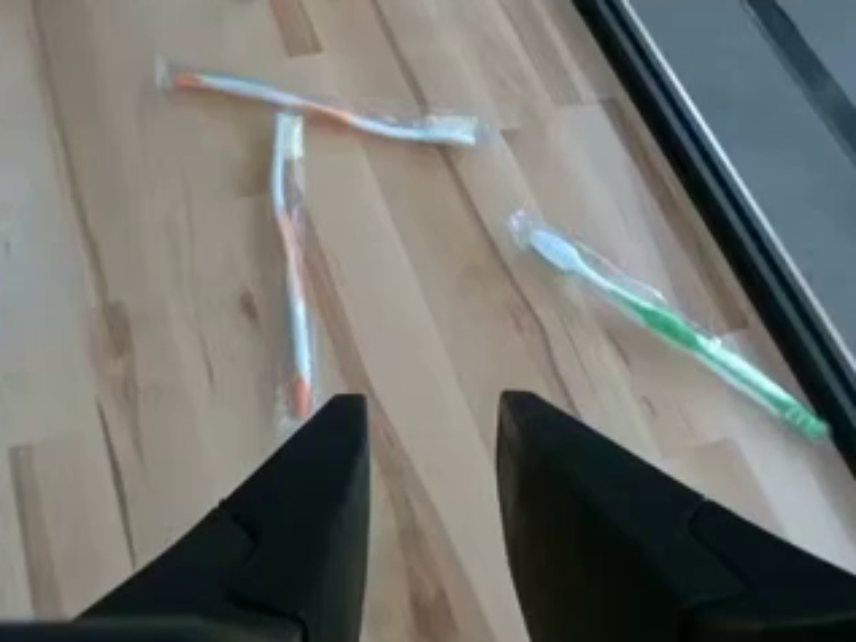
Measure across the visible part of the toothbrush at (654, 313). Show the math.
Physical span ≈ 20.1 cm
Endpoints: (511, 217), (827, 429)
Span in pixels = √((827 - 511)² + (429 - 217)²) = 381 px
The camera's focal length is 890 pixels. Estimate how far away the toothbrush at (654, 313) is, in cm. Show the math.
Distance from the camera = focal length × physical span / span in pixels = 890 × 20.1 / 381 = 47.0 cm
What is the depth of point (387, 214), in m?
0.499
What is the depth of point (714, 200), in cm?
52.2
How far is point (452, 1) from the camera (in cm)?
59.1
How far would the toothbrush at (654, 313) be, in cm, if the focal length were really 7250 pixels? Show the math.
Distance from the camera = focal length × physical span / span in pixels = 7250 × 20.1 / 381 = 382.5 cm
